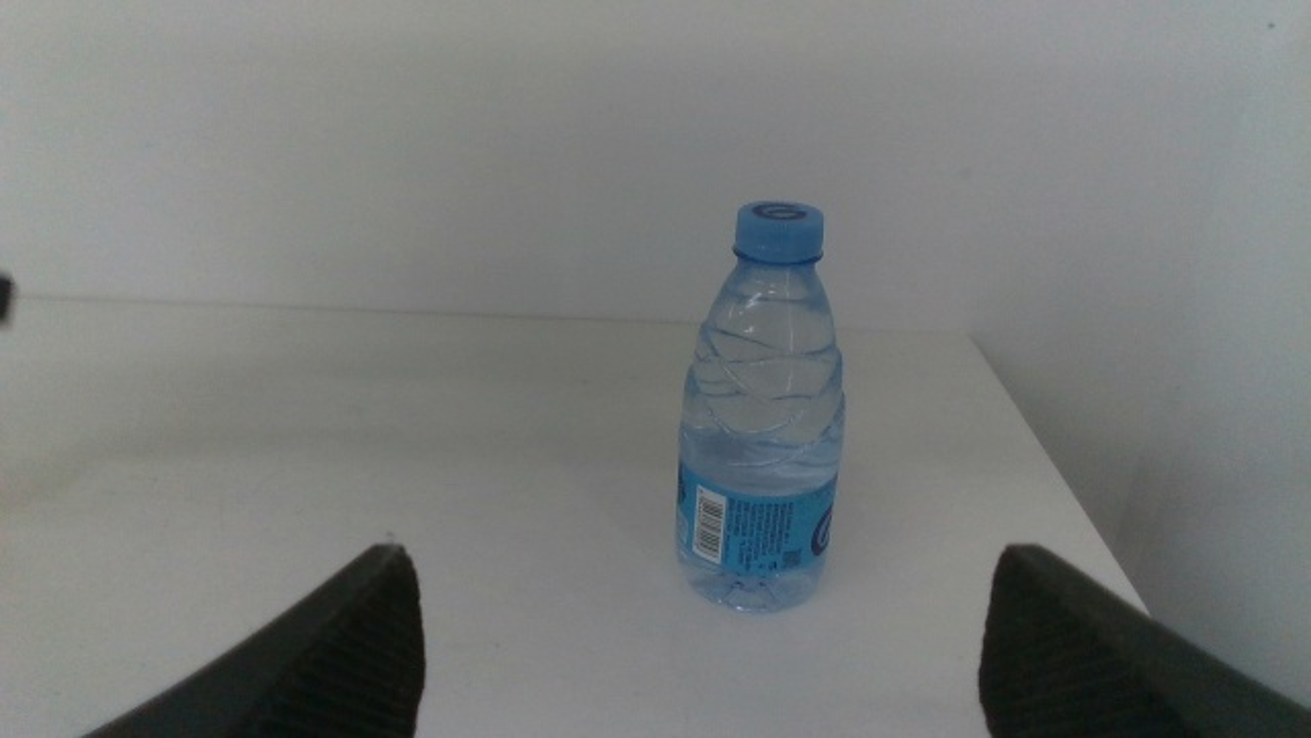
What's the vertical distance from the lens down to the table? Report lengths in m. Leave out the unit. 0.256
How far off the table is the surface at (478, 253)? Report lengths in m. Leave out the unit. 0.048
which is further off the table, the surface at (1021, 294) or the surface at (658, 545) surface at (1021, 294)
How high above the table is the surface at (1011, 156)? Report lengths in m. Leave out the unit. 0.127
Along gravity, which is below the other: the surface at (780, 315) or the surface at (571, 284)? surface at (571, 284)
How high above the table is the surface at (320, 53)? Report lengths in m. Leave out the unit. 0.172
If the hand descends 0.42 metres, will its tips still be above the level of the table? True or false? False.
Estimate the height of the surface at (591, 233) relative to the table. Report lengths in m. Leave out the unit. 0.066
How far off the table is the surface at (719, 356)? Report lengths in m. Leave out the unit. 0.107
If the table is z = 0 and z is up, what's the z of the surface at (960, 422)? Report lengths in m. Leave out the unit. 0.000
